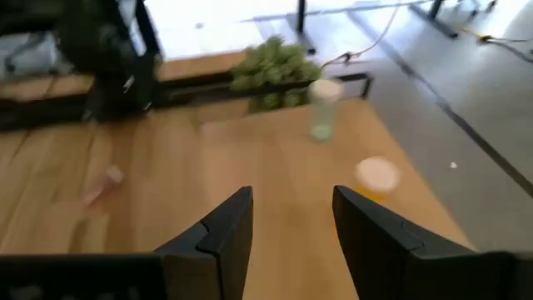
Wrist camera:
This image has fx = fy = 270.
From the spot where the gripper fingertips meet, where is the plant? I want three numbers in centimetres, along the camera axes x right, y down, z forward. -0.6, -14.7, 30.0
